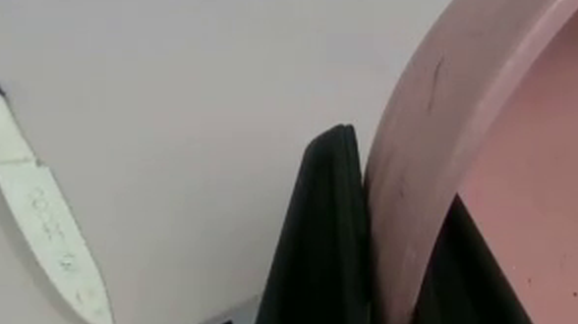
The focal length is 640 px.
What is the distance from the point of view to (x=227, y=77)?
0.460m

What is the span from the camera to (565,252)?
151mm

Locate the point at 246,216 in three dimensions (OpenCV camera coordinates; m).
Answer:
(-0.025, 0.034, 0.395)

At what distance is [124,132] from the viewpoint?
405mm

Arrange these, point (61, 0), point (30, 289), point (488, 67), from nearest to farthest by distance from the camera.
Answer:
point (488, 67) < point (30, 289) < point (61, 0)

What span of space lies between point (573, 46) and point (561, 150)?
0.96 inches

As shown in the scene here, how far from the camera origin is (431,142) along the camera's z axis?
0.266ft

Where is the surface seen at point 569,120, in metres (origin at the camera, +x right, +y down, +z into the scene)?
(0.065, -0.010, 0.144)

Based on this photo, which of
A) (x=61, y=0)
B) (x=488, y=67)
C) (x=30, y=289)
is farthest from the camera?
(x=61, y=0)

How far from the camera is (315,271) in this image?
3.42 inches

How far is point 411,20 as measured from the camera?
57.0 cm

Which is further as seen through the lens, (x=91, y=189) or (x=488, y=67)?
(x=91, y=189)

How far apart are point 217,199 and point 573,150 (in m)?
0.274

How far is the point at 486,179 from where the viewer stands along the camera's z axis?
0.469 ft

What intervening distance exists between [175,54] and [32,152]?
0.128 m

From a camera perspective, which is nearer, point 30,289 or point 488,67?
point 488,67

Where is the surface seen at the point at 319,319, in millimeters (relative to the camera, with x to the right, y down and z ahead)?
(4, 20, 82)

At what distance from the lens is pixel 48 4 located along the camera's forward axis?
451 mm

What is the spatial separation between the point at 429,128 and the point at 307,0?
475 millimetres

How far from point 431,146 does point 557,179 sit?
0.266ft

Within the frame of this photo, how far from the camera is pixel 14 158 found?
36.2 cm

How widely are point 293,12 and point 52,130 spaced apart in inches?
8.79
